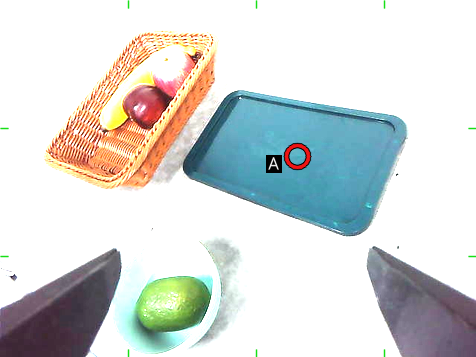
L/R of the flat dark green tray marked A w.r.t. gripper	right
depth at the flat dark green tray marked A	43 cm
